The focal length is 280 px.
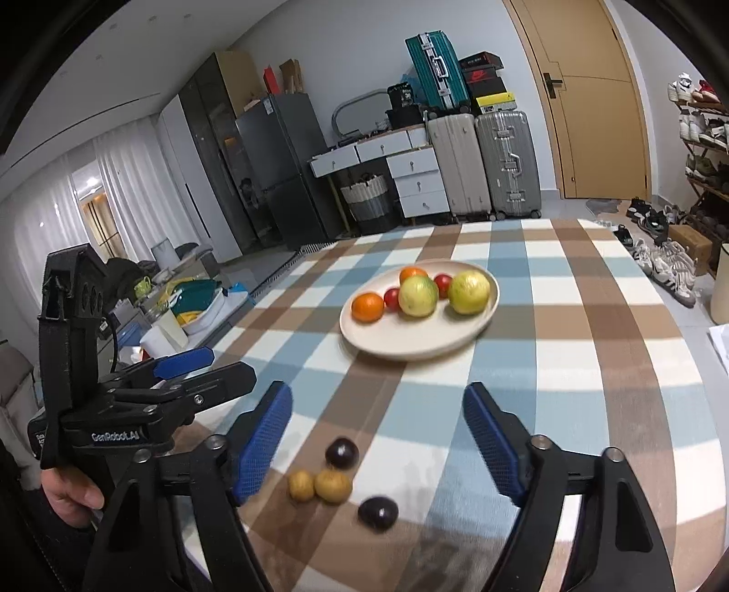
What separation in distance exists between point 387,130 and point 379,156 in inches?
10.03

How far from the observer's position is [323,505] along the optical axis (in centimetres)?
18.0

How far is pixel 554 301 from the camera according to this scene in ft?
0.950

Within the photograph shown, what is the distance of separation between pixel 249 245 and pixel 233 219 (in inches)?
14.84

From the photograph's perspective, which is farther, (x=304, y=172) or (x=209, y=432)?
(x=304, y=172)

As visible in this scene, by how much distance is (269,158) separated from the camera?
78.31 inches

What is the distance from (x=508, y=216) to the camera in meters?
1.657

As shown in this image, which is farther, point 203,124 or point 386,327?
point 203,124

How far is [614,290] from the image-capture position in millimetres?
263

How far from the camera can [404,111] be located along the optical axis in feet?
4.982

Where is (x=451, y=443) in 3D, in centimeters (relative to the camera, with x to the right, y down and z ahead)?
(5.8, 10.1, 19.8)

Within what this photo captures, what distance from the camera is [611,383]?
0.178 metres

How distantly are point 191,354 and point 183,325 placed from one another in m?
0.706

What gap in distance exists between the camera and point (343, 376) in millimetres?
301

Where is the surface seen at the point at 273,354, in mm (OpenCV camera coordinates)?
(-149, 56, 378)

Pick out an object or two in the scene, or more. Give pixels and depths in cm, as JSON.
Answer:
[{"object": "counter", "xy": [592, 387], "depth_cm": 18.4}]

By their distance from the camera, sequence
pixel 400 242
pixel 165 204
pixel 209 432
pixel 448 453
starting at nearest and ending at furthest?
pixel 448 453 < pixel 209 432 < pixel 400 242 < pixel 165 204

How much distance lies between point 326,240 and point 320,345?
2.133m
